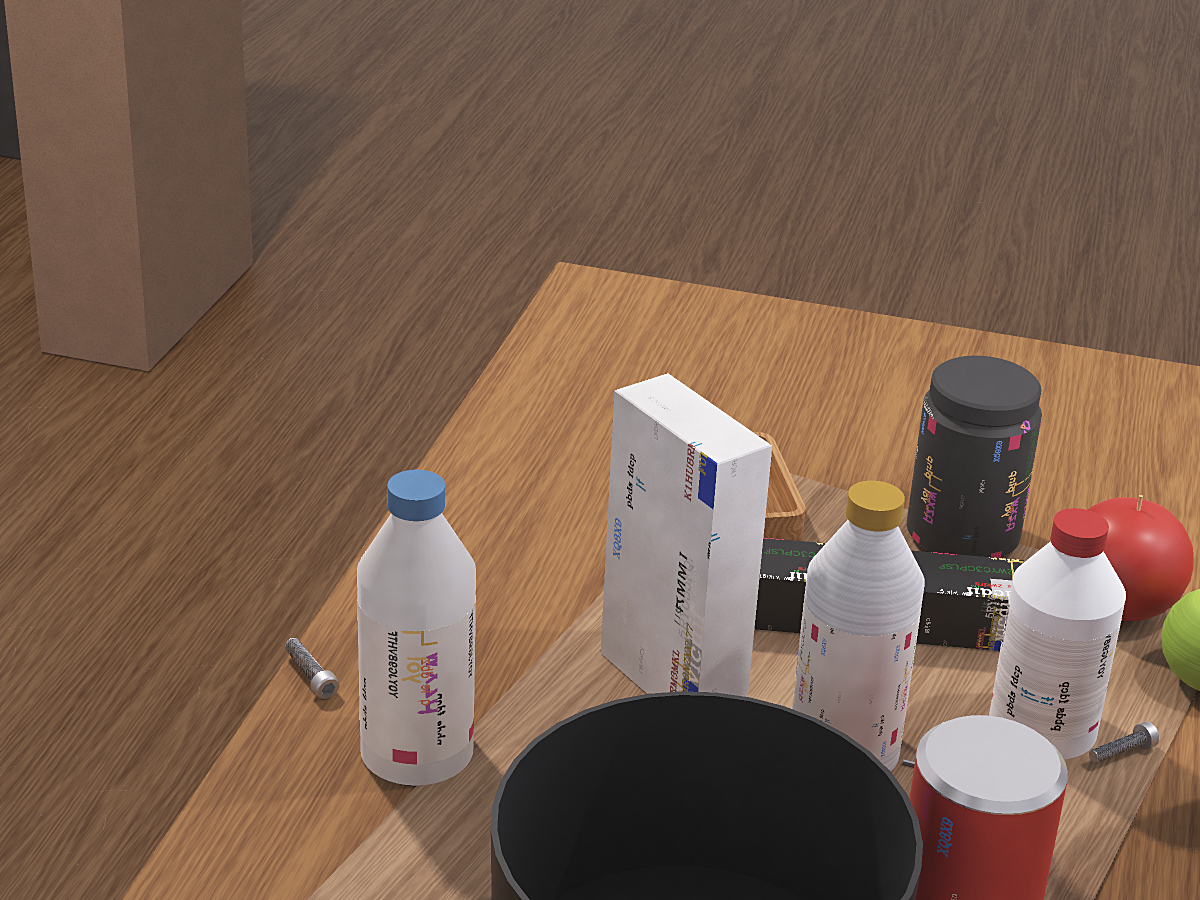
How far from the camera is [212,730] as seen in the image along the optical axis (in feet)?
8.036

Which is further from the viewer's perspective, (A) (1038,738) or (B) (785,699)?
(B) (785,699)

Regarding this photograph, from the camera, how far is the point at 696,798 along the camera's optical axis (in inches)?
43.72

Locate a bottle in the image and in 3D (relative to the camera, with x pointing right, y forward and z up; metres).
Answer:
(416, 639), at (-0.097, 1.134, -0.100)

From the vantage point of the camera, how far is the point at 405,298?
3381mm

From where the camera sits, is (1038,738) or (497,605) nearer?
(1038,738)

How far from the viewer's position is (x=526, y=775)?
1040 millimetres

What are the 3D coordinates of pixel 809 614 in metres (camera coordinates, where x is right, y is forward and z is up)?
(0.114, 1.168, -0.089)

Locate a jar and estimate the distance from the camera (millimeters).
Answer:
(974,457), 1349 millimeters

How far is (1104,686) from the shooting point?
3.990 ft

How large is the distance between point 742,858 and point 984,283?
8.199ft

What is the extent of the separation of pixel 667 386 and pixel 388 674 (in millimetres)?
224

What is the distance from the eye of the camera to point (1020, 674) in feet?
3.971

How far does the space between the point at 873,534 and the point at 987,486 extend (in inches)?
9.58

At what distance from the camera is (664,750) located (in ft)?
3.588

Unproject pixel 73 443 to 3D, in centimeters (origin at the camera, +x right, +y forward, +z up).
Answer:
(-72.8, 296.8, 0.9)

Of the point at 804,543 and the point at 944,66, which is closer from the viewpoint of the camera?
the point at 804,543

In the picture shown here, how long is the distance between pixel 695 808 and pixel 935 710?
212mm

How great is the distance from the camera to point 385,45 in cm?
431.7
